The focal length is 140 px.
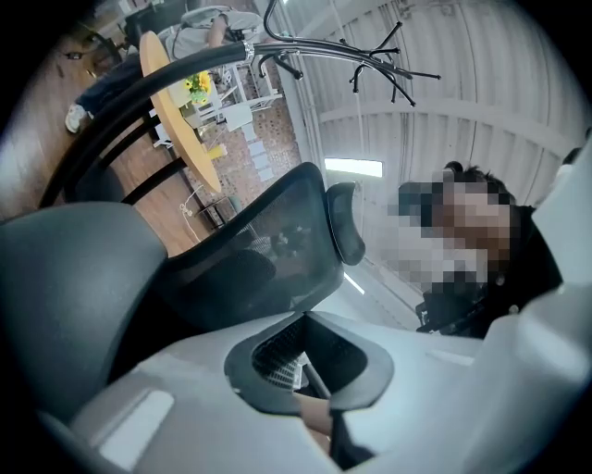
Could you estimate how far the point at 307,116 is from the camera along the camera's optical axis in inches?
84.59

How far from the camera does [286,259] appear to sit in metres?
0.399

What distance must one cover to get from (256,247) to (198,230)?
6.494ft

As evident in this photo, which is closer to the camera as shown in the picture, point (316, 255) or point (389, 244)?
point (316, 255)

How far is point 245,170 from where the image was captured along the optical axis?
2.375 meters

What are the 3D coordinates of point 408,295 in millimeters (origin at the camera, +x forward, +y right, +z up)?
(2076, 1993, -1028)

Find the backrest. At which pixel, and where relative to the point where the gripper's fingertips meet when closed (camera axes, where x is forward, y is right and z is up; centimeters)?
(267, 249), offset (24.4, -8.9, 2.8)

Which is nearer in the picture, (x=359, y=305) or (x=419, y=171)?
(x=419, y=171)

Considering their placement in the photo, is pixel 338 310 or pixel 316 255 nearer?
pixel 316 255

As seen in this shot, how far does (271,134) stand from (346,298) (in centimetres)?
454.2

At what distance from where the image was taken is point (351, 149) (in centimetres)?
211.0

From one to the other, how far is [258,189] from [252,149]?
76.8 centimetres

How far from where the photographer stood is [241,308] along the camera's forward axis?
1.094ft

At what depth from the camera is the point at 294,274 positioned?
16.90 inches

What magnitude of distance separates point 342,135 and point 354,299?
406.7cm

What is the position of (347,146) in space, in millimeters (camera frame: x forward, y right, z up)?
(2138, 848, 1649)

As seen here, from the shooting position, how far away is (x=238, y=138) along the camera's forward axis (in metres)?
2.057

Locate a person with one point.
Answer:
[480, 268]

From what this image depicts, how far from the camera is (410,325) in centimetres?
236.4

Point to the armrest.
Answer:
(74, 279)
